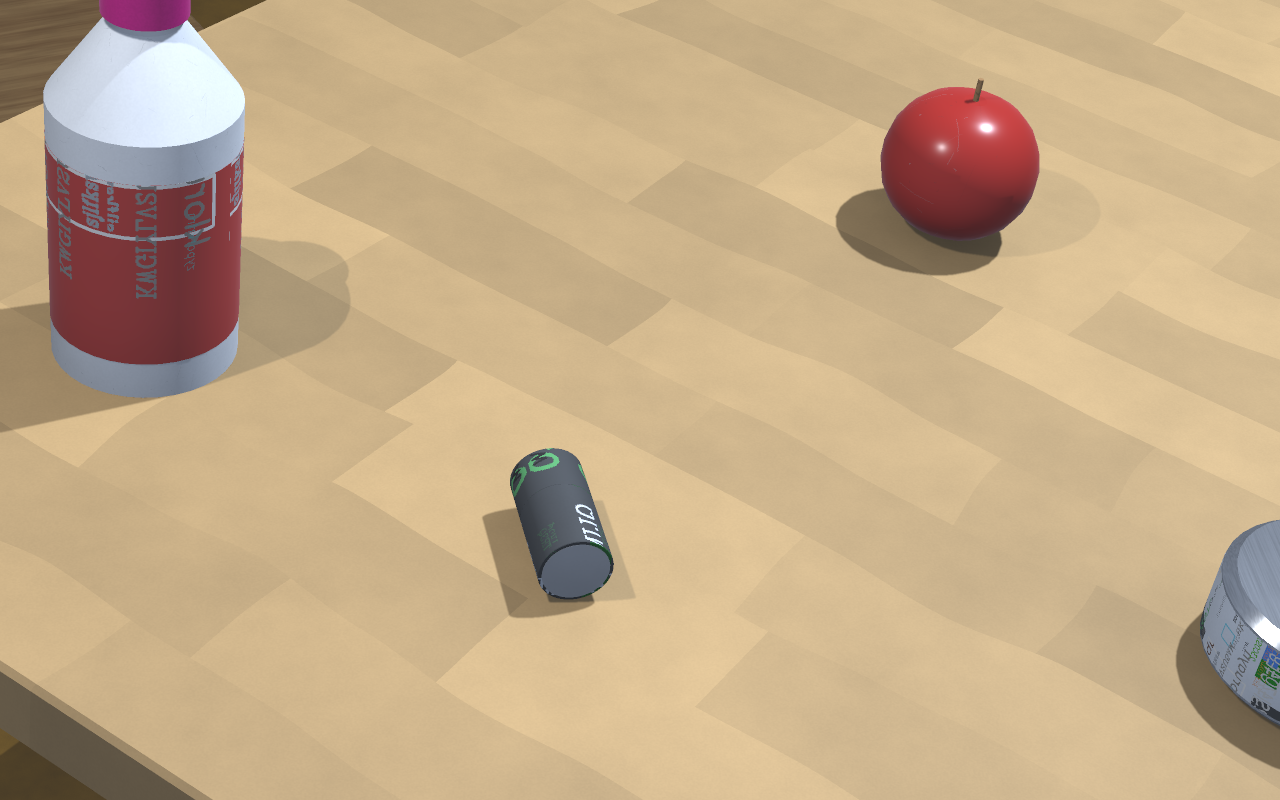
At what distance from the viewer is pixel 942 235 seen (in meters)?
0.944

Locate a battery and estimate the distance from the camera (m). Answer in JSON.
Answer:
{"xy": [561, 524], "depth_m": 0.734}

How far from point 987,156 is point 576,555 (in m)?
0.294

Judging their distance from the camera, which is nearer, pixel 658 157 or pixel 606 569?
pixel 606 569

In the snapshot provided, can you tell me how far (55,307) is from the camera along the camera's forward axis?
0.793 metres

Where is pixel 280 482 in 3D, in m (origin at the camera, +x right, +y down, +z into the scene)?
(-0.126, 0.029, 0.771)

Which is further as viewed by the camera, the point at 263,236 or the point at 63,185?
the point at 263,236

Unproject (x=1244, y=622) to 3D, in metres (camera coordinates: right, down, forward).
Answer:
(0.201, 0.074, 0.733)

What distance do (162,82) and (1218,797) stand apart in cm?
41.8

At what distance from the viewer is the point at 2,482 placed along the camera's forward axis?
0.752 metres

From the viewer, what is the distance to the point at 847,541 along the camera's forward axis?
78.7 centimetres

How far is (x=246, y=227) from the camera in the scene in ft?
2.938

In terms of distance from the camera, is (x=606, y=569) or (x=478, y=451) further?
(x=478, y=451)

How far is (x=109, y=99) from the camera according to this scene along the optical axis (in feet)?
2.412

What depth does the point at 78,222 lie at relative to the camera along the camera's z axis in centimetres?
75.9

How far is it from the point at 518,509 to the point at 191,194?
0.155 m

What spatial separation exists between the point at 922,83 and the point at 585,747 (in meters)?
0.491

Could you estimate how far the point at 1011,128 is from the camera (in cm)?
92.7
